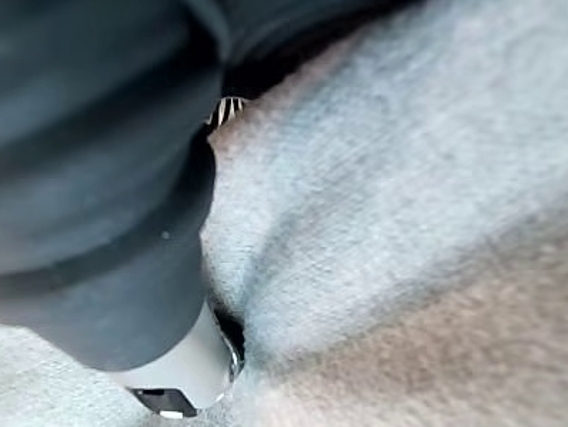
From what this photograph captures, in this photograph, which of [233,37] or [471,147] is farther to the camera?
[471,147]

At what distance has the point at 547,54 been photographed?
3.82 inches

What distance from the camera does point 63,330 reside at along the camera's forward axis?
71mm

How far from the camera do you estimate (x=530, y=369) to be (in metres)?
0.09

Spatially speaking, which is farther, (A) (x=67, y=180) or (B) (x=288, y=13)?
(B) (x=288, y=13)

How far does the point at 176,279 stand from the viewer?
7.8 cm

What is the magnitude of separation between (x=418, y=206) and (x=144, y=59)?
66mm

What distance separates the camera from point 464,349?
93 mm

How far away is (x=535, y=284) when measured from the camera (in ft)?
0.32

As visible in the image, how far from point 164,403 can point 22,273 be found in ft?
0.15

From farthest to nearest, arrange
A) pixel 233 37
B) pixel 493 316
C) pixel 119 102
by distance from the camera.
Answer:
pixel 493 316 > pixel 233 37 > pixel 119 102

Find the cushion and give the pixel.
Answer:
[473, 332]

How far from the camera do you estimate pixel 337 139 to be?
3.85 inches

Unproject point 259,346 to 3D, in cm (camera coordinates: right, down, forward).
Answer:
(-0.6, 3.2, 10.2)

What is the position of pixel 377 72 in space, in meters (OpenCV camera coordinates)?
(0.019, -0.029, 0.098)

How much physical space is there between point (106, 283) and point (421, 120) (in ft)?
0.24

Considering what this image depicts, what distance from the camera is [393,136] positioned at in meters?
0.10
